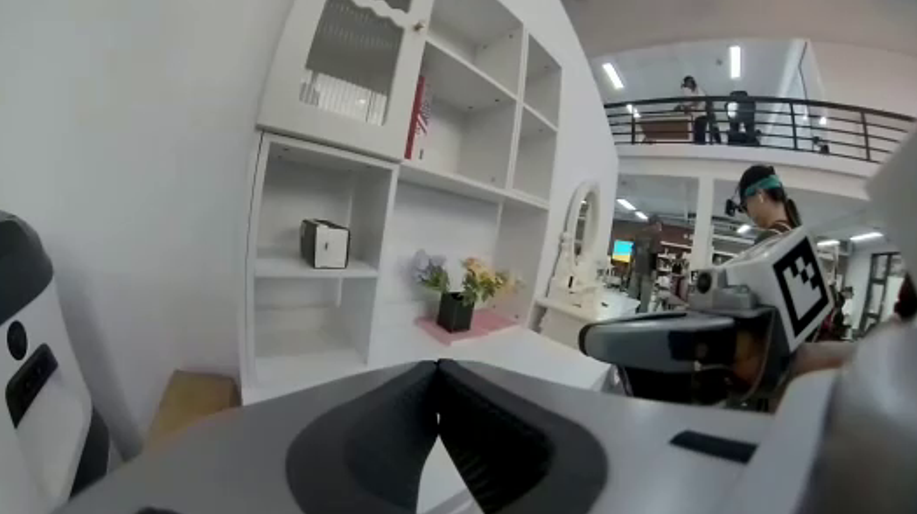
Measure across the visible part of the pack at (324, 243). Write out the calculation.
Real size ~ 9.7 cm
Endpoints: (324, 221), (324, 268)
Apparent size = 268 - 221 = 47 px
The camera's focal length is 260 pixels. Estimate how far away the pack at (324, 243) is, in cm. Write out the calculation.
Distance = focal length * real size / apparent size = 260 * 9.7 / 47 = 53.7 cm
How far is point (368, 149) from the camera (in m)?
0.51
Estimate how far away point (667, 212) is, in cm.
370.3
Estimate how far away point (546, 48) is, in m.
0.87
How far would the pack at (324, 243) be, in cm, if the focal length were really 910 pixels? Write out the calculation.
Distance = focal length * real size / apparent size = 910 * 9.7 / 47 = 187.8 cm
